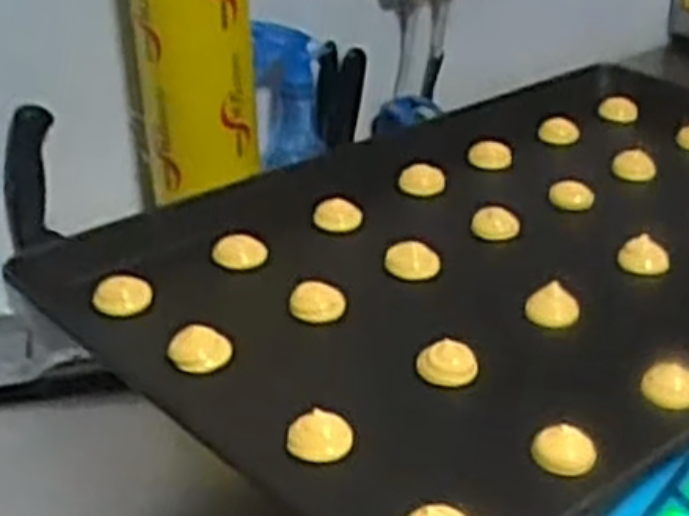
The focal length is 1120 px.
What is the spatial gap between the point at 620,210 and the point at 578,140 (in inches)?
5.16

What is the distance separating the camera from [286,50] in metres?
1.057

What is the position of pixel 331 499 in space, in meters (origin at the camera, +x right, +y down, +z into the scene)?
(-0.007, 0.161, 0.748)

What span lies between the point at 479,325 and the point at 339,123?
0.434 meters

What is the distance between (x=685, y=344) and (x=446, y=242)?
18.1 cm

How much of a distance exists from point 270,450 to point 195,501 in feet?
0.219

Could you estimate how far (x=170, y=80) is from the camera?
964 mm

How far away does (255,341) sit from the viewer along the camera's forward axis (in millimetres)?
743

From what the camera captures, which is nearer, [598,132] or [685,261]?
[685,261]

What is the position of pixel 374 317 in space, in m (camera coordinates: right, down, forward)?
(0.021, 0.040, 0.743)

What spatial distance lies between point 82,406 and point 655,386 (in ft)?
1.384

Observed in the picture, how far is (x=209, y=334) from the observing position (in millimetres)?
679

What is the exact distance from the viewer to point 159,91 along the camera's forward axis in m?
0.977

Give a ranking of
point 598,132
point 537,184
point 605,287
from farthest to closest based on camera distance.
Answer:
point 598,132
point 537,184
point 605,287

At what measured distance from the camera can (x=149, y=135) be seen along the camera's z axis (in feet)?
3.303

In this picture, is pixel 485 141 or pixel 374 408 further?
pixel 485 141

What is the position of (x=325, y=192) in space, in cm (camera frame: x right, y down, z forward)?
(-1.2, -4.9, 85.4)

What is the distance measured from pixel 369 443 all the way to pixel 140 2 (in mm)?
417

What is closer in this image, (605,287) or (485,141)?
(605,287)

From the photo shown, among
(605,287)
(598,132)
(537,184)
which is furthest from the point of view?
(598,132)

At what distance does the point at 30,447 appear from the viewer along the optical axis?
0.799 meters

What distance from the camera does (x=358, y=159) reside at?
877mm

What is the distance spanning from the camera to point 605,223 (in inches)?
32.09
